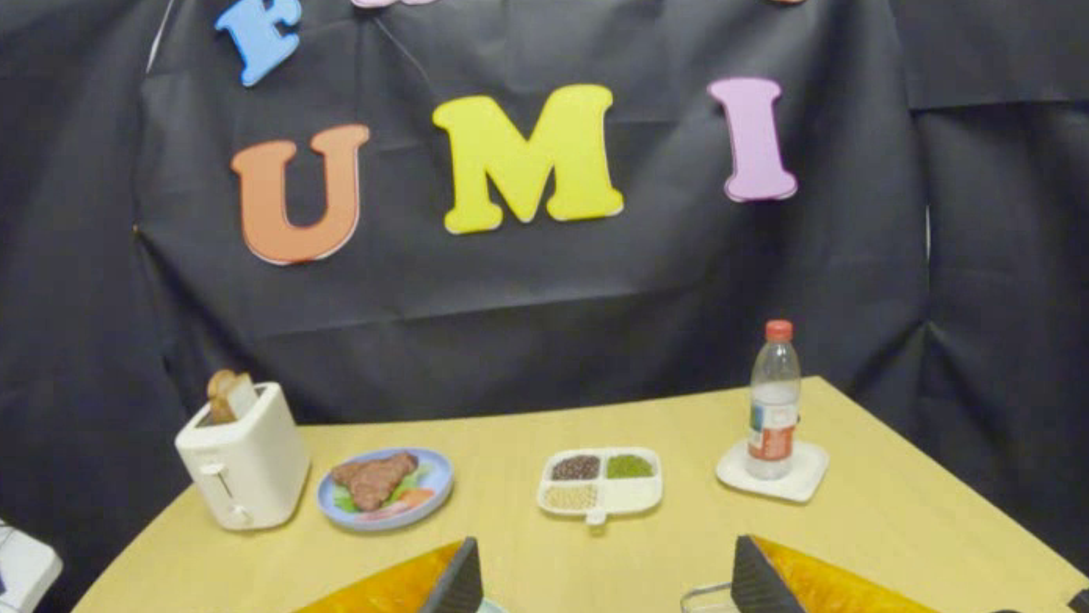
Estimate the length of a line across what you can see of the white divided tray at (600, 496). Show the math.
Physical span ~ 15.9 cm
Opposite edges: (539, 486), (662, 486)
Span in the image = 662 - 539 = 123 px
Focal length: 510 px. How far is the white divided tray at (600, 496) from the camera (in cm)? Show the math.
Distance = focal length * physical span / span in the image = 510 * 15.9 / 123 = 65.9 cm
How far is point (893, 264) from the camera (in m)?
1.004
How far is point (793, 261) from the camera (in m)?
1.046
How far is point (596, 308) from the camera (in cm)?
102.3
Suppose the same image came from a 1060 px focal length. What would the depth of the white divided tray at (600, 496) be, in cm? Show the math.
Distance = focal length * physical span / span in the image = 1060 * 15.9 / 123 = 137.0 cm
